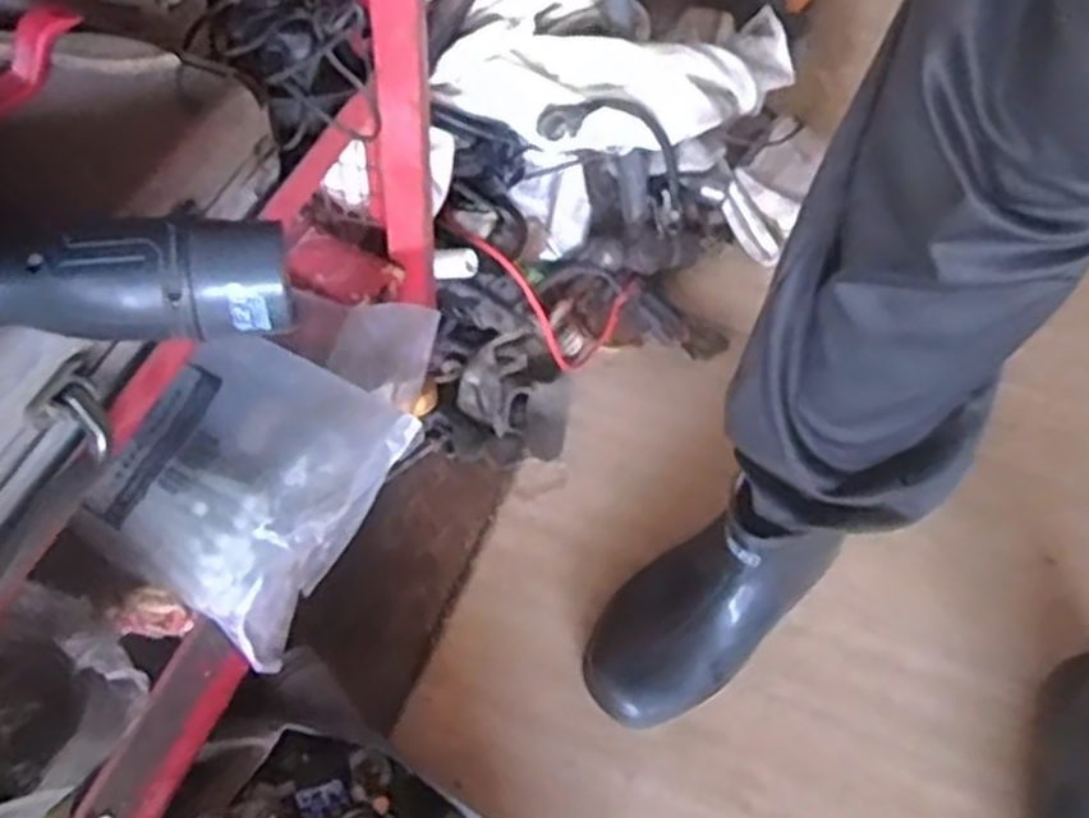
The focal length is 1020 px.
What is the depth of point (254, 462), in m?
0.606
